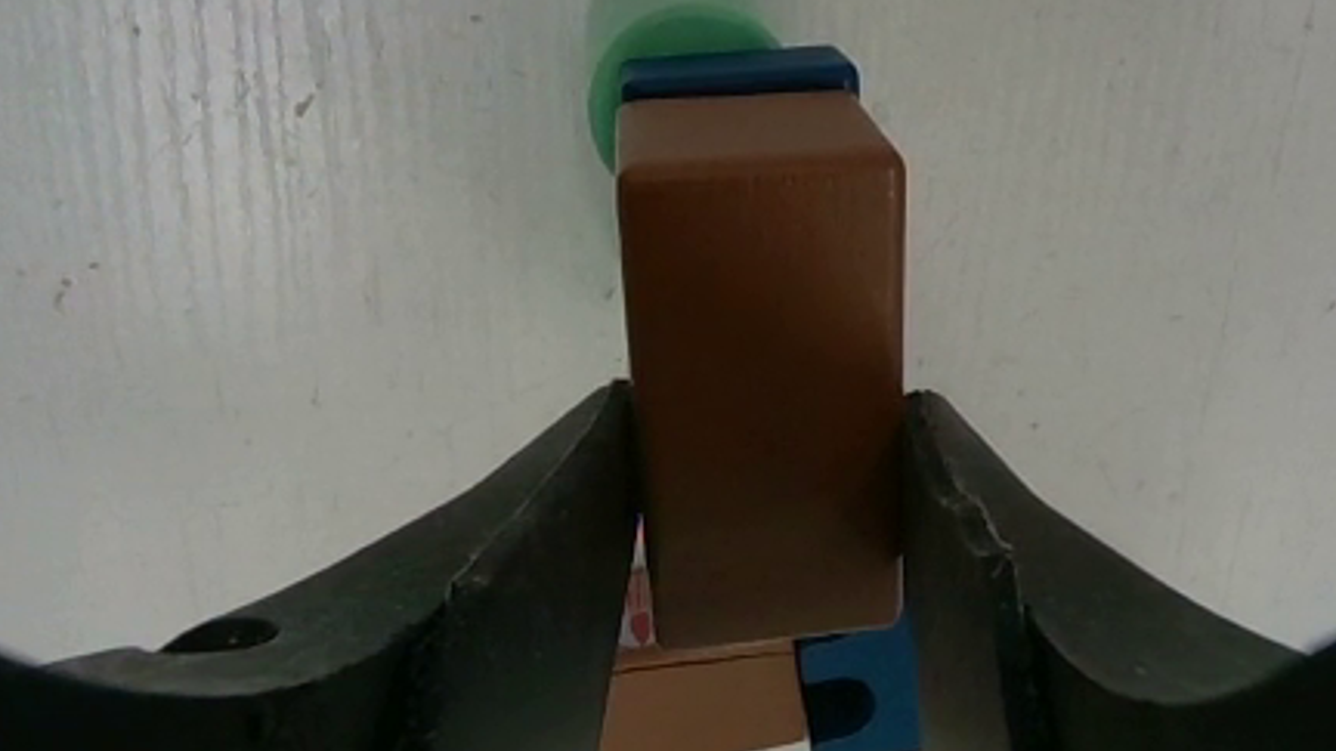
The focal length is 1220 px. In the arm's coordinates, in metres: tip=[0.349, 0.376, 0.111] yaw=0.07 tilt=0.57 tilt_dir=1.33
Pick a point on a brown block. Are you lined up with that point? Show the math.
Brown block: at (759, 261)
Spot straight below the gripper: (769, 412)
Gap right in the picture ≈ -0.003 m
Gap up in the picture ≈ 0.026 m
Picture right, in the arm's axes = (cos(yaw), sin(yaw)) = (cos(0.07), sin(0.07)) = (0.998, 0.070)
Picture up, in the arm's axes = (-sin(yaw), cos(yaw)) = (-0.070, 0.998)
Move = gap right × picture right + gap up × picture up = -0.003 × (0.998, 0.070) + 0.026 × (-0.070, 0.998) = (-0.005, 0.026) m
New position = tip + move = (0.349, 0.376) + (-0.005, 0.026) = (0.344, 0.402) m
Length of the move = √((-0.005)² + 0.026²) = 0.026 m
Lined up (within 0.02 m)? 0.026 ≥ 0.02, so no
